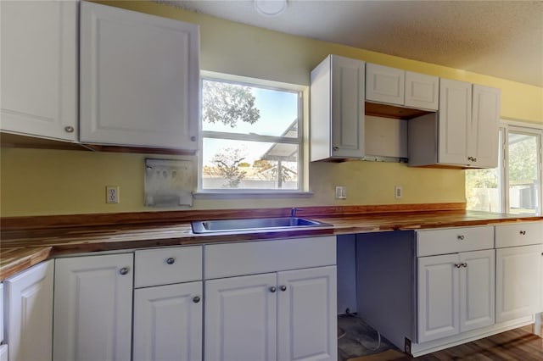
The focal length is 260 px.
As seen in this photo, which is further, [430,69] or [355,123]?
[430,69]

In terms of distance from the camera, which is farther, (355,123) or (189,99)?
(355,123)

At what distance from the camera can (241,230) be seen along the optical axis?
4.45 ft

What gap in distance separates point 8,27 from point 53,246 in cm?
92

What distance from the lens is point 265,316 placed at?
4.42ft

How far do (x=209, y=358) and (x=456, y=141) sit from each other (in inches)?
95.7

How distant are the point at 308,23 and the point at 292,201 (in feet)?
4.46

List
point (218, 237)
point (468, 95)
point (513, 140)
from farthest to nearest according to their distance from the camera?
point (513, 140), point (468, 95), point (218, 237)

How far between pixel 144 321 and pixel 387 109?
2226mm

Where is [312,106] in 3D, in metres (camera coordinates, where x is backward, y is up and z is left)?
(-2.08, 0.60, -0.33)

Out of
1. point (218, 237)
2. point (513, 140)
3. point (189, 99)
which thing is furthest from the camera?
point (513, 140)

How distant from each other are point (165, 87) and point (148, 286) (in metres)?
1.06

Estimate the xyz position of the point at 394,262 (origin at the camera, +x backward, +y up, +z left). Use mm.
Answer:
(-1848, -591, -885)

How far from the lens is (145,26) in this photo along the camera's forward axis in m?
1.43

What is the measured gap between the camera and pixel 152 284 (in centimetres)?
118

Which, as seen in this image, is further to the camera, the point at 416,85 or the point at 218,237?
the point at 416,85

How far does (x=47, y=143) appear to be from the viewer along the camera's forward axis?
1397 millimetres

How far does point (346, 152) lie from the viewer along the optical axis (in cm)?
187

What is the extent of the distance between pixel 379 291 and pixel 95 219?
2080mm

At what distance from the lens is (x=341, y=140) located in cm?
186

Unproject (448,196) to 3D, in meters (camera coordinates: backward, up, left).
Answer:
(-2.58, -0.16, -1.79)

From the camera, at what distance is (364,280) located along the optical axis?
217 cm

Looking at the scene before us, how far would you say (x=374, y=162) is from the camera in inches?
91.4
